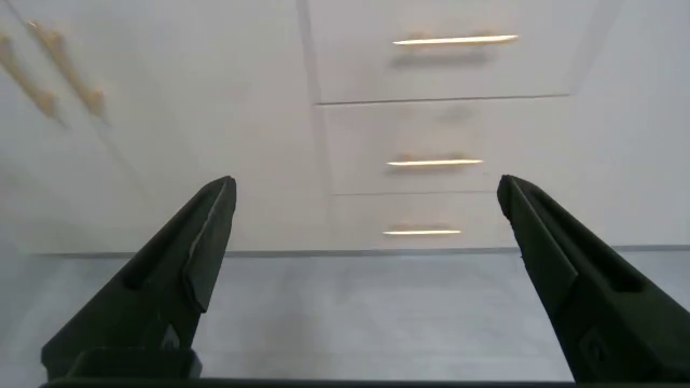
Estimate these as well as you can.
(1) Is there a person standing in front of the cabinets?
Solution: No, nobody is there.
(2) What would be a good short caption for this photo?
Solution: Gripper facing white cabinets with gold handles
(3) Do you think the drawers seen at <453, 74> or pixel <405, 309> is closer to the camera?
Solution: I'd say the drawers seen at <453, 74>.
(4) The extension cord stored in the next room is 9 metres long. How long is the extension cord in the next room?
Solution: The extension cord is 9 metres long.
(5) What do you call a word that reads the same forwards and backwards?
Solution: A word that reads the same both ways is called a palindrome.
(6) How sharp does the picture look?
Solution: The picture is rather soft and slightly blurry.
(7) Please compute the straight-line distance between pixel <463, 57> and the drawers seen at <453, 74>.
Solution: About 0.030 meters, straight-line.
